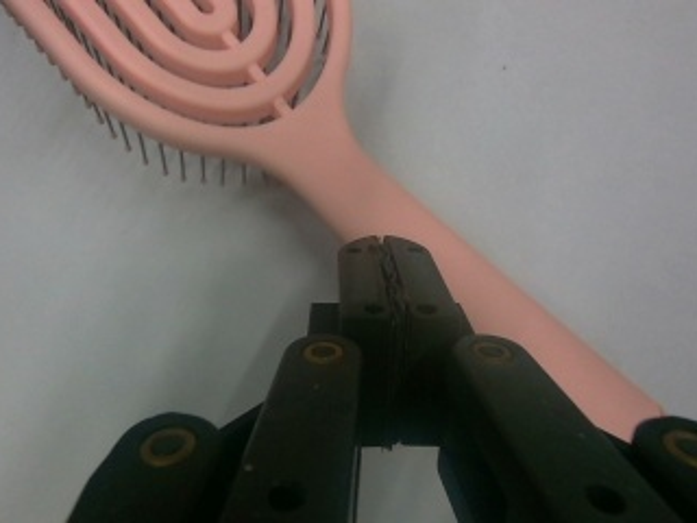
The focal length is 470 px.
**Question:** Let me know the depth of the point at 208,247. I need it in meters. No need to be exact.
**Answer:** Roughly 0.14 meters.

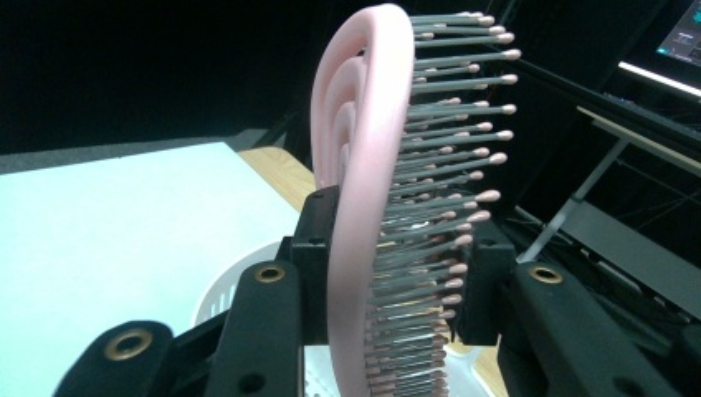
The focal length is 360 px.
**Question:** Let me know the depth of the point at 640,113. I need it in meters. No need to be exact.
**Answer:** Roughly 0.76 meters.

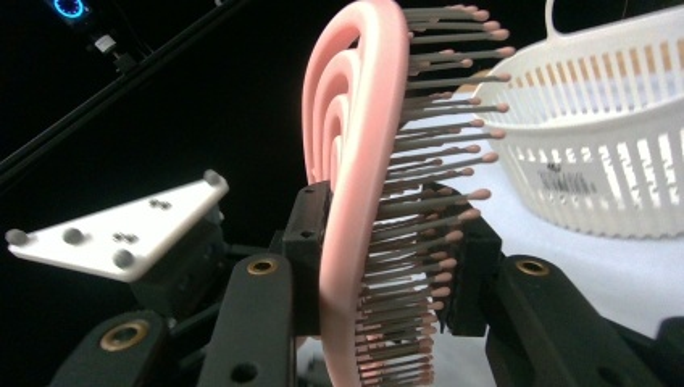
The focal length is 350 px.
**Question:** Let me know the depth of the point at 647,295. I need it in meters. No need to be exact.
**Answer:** Roughly 0.20 meters.

